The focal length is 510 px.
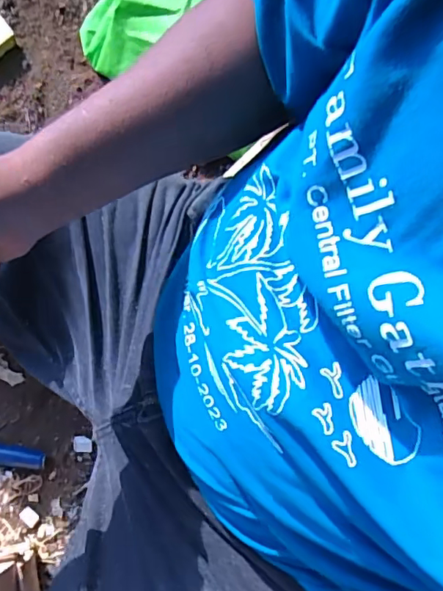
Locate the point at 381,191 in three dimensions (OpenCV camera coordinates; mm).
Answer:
(60, -39, 229)

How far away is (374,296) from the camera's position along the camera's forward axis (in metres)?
0.225

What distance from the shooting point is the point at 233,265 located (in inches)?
11.95

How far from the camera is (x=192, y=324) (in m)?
0.327

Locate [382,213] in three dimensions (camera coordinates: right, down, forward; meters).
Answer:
(0.061, -0.031, 0.229)

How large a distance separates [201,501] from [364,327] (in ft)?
0.639

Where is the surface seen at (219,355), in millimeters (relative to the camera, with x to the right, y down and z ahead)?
(-4, 37, 299)

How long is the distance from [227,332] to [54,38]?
2.149 ft

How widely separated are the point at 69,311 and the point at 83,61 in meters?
0.468

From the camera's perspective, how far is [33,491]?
572 millimetres

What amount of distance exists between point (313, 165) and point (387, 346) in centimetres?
8.6

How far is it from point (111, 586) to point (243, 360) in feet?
0.765

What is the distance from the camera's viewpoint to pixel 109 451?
1.388ft

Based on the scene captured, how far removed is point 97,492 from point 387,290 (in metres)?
0.318

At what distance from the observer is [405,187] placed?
0.221m

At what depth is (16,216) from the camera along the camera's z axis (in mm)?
284

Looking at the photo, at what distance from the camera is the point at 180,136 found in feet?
1.134

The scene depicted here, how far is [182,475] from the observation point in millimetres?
356
